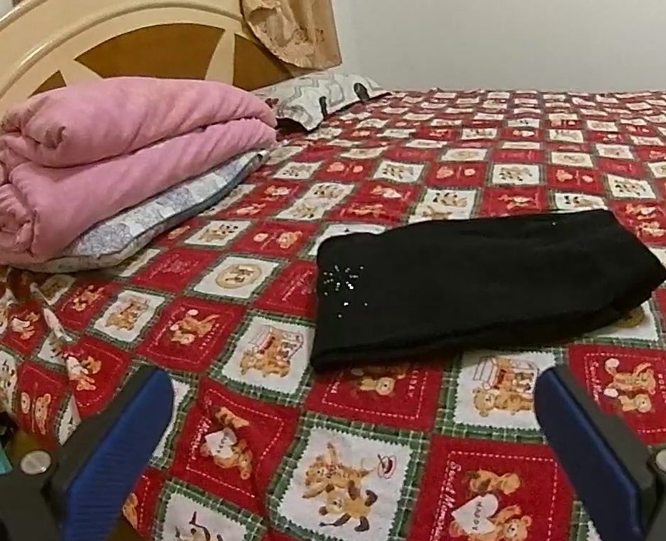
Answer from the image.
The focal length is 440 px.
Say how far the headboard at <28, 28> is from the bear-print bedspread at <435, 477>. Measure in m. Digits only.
0.992
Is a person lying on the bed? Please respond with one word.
No
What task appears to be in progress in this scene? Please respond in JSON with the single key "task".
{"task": "folding or handling a garment on a bed"}
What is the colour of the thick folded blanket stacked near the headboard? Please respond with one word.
Pink
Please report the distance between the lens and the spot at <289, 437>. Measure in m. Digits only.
0.287
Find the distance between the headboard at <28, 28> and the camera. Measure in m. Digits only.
0.623
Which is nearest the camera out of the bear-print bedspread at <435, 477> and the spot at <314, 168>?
bear-print bedspread at <435, 477>
